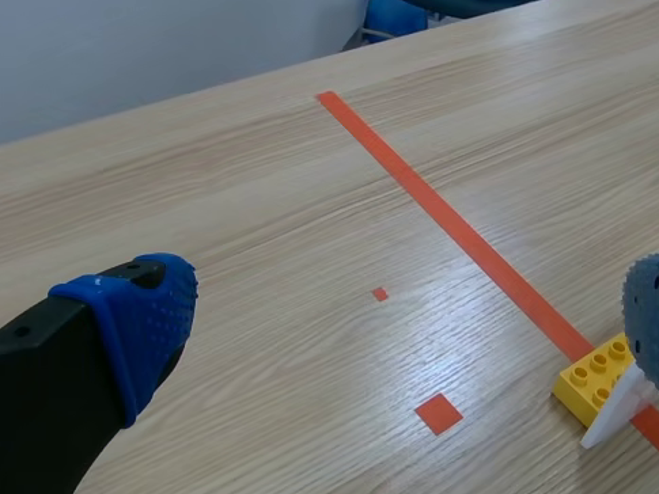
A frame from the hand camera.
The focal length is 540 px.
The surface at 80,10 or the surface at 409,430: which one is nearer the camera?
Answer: surface at 409,430
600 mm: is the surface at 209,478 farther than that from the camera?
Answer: No.
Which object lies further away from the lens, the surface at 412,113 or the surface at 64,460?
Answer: surface at 412,113
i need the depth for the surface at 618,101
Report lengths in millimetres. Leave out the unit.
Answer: 503
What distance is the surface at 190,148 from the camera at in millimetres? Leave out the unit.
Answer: 456
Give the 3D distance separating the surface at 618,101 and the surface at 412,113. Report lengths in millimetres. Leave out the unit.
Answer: 208
